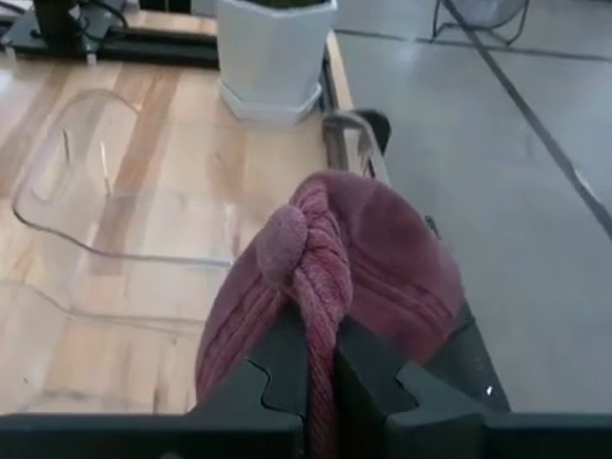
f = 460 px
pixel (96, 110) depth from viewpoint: 539 millimetres
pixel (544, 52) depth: 3167 millimetres
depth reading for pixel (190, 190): 467 millimetres
